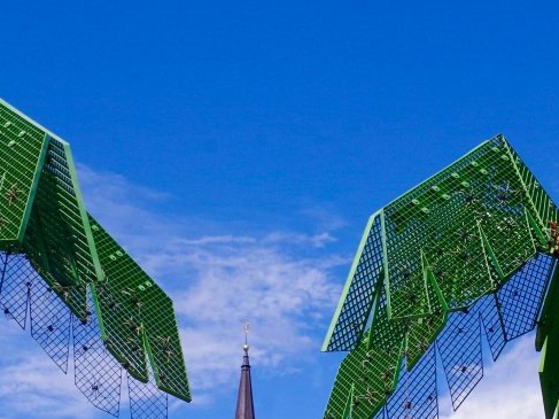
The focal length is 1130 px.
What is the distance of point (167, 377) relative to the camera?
446 inches

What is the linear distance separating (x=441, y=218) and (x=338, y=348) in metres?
1.63

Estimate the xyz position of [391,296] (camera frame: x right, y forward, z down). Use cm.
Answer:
(109, 1097, 85)

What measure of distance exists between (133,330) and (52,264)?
4.56 feet

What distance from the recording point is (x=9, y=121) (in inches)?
391

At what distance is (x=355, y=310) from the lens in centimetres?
1111

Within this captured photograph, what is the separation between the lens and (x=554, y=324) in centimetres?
1136

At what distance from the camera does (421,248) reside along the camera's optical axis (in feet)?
36.4

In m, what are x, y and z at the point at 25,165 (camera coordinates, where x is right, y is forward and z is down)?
(-2.14, 9.67, -0.36)

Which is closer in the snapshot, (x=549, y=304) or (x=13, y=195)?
(x=13, y=195)

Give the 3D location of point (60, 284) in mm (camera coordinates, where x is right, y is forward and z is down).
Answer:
(-1977, 10286, 678)

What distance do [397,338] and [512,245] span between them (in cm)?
147

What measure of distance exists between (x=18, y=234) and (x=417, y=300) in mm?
3910

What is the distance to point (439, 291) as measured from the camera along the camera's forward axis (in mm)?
10903

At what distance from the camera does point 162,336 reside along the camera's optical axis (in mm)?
11447

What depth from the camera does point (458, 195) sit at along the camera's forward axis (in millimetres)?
11142

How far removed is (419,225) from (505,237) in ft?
2.78

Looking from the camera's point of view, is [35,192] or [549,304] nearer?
[35,192]

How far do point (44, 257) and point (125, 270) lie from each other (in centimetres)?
141

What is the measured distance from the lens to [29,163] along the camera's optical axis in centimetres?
967
